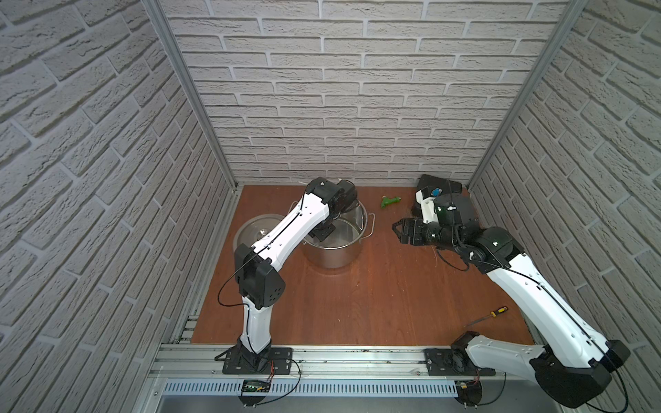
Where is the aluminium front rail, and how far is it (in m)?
(323, 363), 0.766 m
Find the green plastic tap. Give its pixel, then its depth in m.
(385, 201), 1.155 m
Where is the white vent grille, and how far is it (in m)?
(229, 388), 0.713 m
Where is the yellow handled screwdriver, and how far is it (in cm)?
(492, 315), 84.5 cm
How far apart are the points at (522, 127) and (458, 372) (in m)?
0.871
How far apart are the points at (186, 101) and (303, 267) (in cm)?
73.7
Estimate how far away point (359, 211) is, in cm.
89.4
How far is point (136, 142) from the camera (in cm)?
66.2
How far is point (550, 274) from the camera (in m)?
0.798
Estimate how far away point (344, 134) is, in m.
1.048
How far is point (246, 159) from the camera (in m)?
1.158
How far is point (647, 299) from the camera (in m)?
0.544
